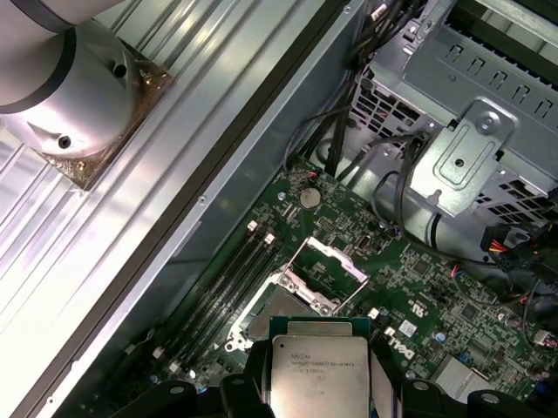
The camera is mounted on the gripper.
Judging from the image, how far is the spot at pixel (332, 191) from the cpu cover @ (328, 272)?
Around 3.1 inches.
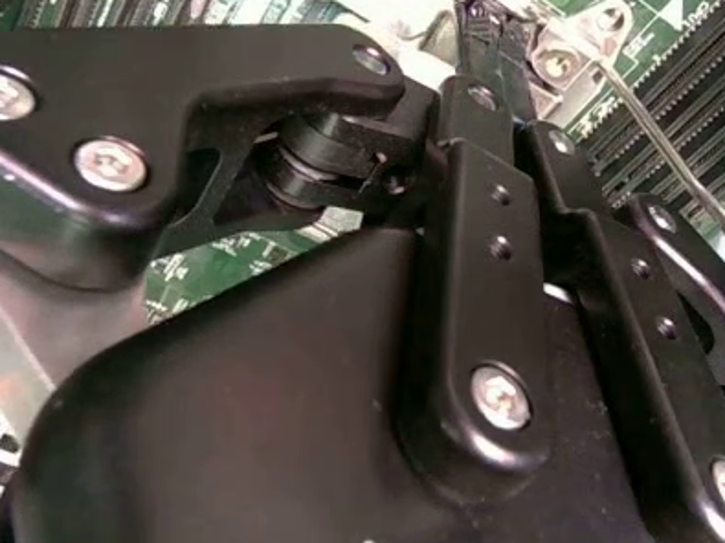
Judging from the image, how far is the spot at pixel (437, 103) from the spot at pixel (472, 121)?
Around 0.3 inches.
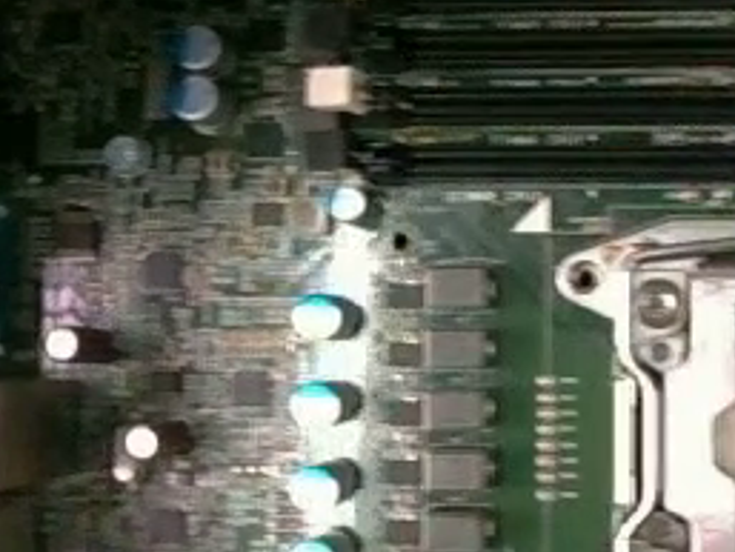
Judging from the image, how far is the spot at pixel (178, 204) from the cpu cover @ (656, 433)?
Around 3.7 inches.
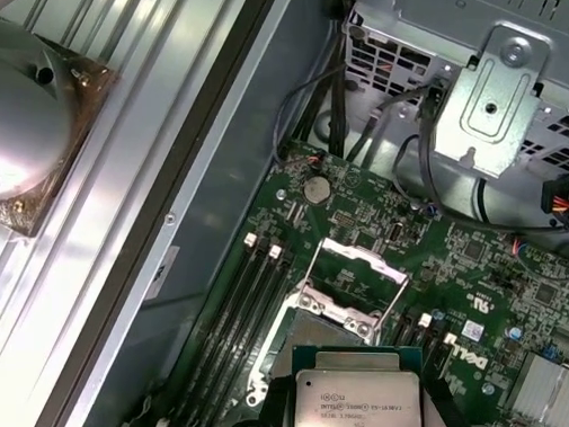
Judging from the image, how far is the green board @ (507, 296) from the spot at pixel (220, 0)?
Around 13.2 inches.
